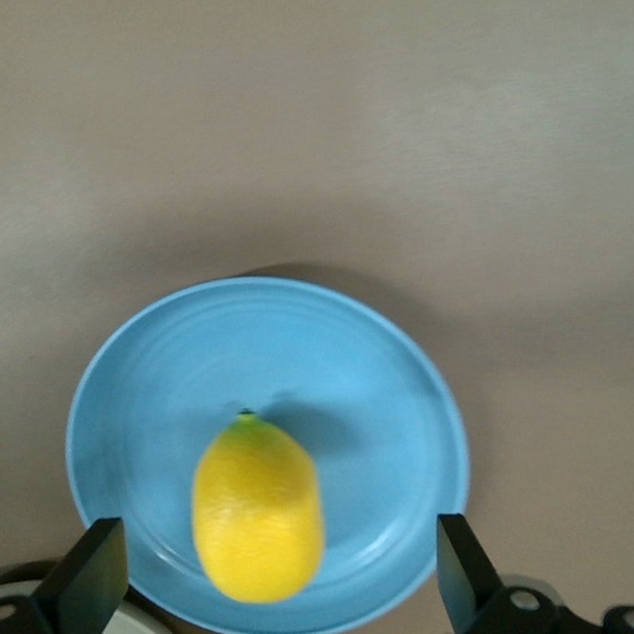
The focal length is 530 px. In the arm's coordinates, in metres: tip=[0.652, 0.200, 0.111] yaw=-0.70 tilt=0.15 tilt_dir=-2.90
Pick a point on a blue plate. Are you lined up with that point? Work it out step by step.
Blue plate: pixel (294, 351)
Where the gripper would land: (313, 396)
Offset right in the picture ≈ -0.009 m
Offset up in the picture ≈ 0.024 m
Picture right, in the arm's axes = (cos(yaw), sin(yaw)) = (cos(-0.70), sin(-0.70)) = (0.765, -0.644)
Picture up, in the arm's axes = (-sin(yaw), cos(yaw)) = (0.644, 0.765)
Move = offset right × picture right + offset up × picture up = -0.009 × (0.765, -0.644) + 0.024 × (0.644, 0.765) = (0.009, 0.024) m
New position = tip + move = (0.652, 0.200) + (0.009, 0.024) = (0.661, 0.224) m
Distance to move = √(0.009² + 0.024²) = 0.026 m
Lined up (within 0.02 m)? 0.026 ≥ 0.02, so no
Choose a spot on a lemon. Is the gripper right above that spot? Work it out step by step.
Lemon: pixel (257, 515)
Where the gripper would land: (313, 396)
Offset right in the picture ≈ -0.018 m
Offset up in the picture ≈ -0.031 m
Picture right, in the arm's axes = (cos(yaw), sin(yaw)) = (cos(-0.70), sin(-0.70)) = (0.765, -0.644)
Picture up, in the arm's axes = (-sin(yaw), cos(yaw)) = (0.644, 0.765)
Move = offset right × picture right + offset up × picture up = -0.018 × (0.765, -0.644) + (-0.031) × (0.644, 0.765) = (-0.034, -0.012) m
New position = tip + move = (0.652, 0.200) + (-0.034, -0.012) = (0.618, 0.188) m
Distance to move = √((-0.034)² + (-0.012)²) = 0.036 m
Lined up (within 0.02 m)? 0.036 ≥ 0.02, so no
